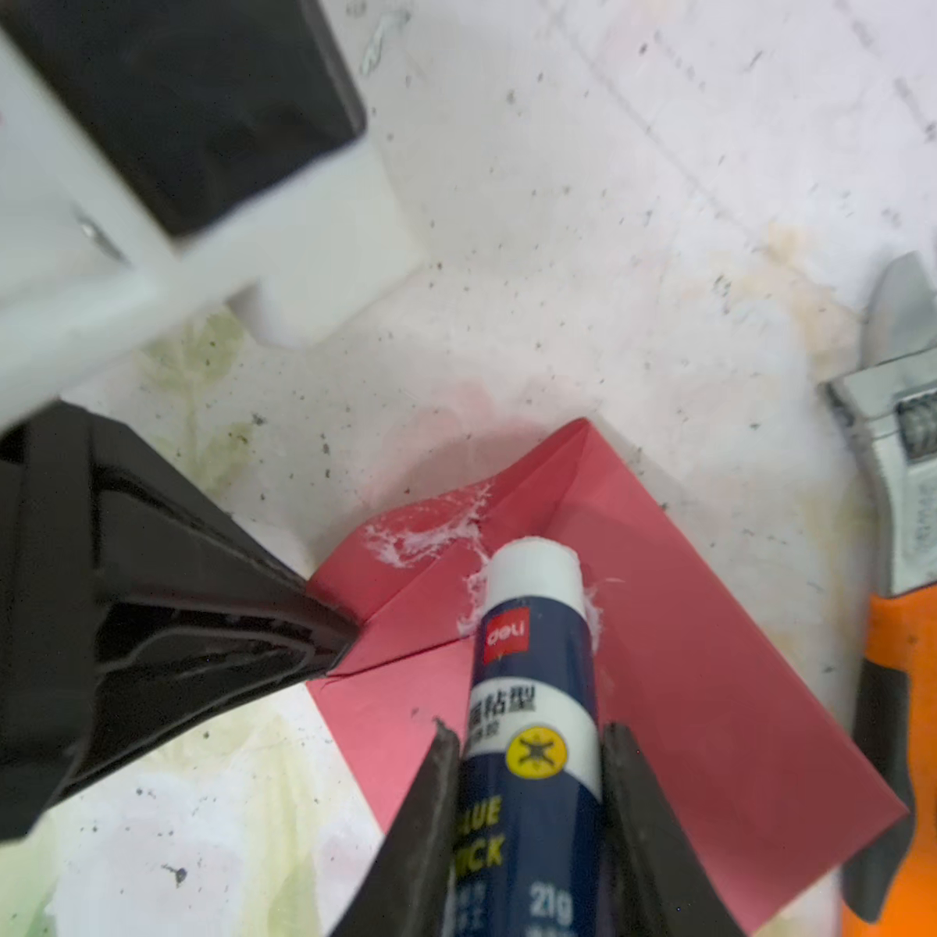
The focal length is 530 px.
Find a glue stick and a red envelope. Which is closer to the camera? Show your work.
Glue stick: at (528, 831), depth ≈ 7.3 cm
Red envelope: at (778, 795), depth ≈ 12.6 cm
Comparison: 7.3 < 12.6
Closer: glue stick
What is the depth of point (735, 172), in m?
0.15
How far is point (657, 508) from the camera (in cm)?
14.2
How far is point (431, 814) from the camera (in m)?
0.07
